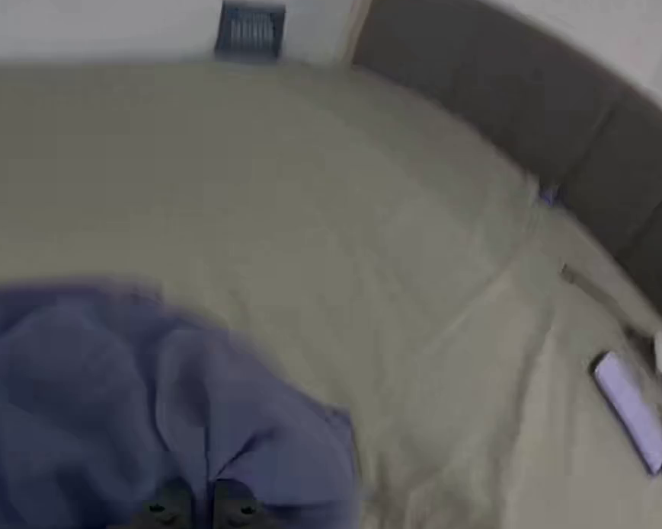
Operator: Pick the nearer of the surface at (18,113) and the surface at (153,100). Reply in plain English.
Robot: The surface at (18,113) is closer.
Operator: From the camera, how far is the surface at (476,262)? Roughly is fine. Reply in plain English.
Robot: 46 centimetres from the camera.
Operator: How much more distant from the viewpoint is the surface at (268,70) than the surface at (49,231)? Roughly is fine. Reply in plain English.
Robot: By about 43 centimetres.
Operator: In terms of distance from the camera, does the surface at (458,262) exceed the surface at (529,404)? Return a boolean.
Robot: True
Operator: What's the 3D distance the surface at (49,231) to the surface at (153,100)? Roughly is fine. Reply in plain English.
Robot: Around 28 centimetres, point to point.
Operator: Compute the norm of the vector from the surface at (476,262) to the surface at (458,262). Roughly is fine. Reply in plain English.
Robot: Estimated: 3 centimetres.
